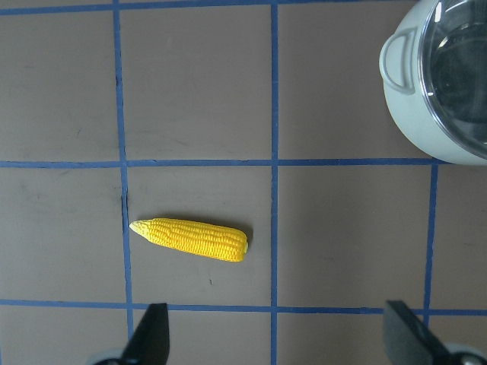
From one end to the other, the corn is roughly 18.4 centimeters.
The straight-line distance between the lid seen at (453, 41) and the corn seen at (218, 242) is 42.2 centimeters.
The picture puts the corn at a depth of 51.6 centimeters.
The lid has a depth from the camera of 46.5 centimeters.
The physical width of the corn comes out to 4.5 centimeters.
